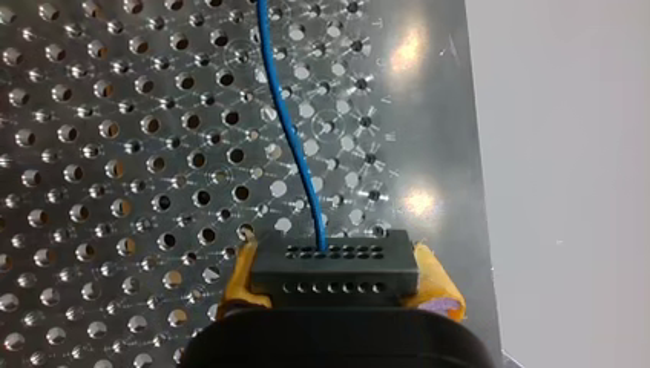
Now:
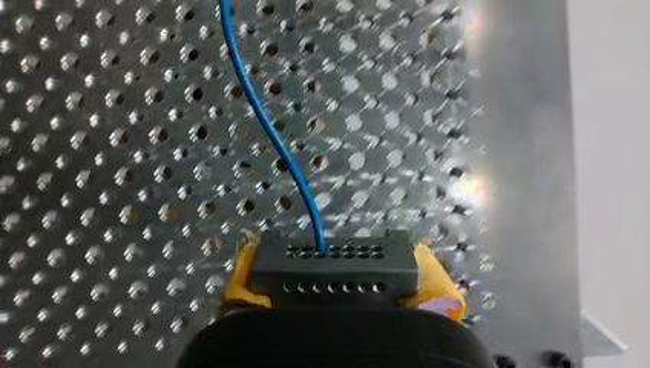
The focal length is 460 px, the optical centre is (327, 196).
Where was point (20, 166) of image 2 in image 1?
out of view
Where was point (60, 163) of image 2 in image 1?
out of view
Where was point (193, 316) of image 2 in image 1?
out of view
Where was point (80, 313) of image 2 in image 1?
out of view
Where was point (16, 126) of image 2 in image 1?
out of view
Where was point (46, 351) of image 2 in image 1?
out of view
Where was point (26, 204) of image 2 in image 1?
out of view
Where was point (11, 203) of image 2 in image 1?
out of view
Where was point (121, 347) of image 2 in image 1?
out of view
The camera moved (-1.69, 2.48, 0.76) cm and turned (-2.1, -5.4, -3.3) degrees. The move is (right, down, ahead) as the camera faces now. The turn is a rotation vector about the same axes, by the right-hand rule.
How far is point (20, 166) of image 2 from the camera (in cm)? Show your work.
Same point in image 1: out of view, so can't triangulate
Depth ≈ 23.7 cm
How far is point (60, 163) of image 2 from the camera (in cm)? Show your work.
Same point in image 1: out of view, so can't triangulate
Depth ≈ 23.7 cm
